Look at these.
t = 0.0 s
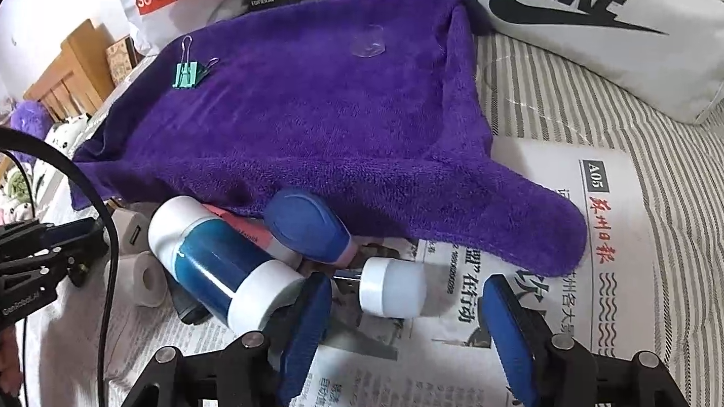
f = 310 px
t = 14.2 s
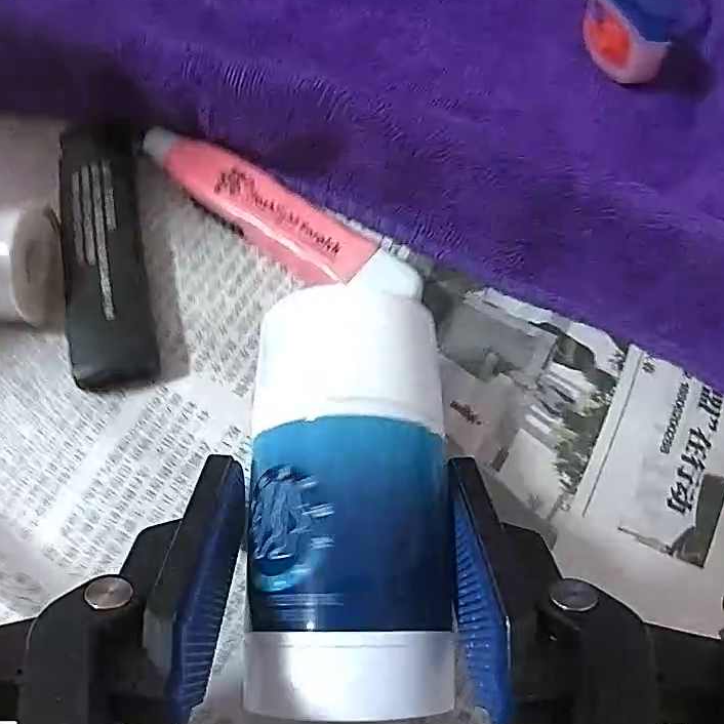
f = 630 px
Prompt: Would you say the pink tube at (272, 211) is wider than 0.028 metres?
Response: No.

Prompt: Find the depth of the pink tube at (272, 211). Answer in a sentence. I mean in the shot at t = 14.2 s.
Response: From where the picture was taken, the pink tube at (272, 211) is about 0.151 metres away.

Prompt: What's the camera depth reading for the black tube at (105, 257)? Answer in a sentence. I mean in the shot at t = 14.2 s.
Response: The distance from the camera to the black tube at (105, 257) is 0.145 metres.

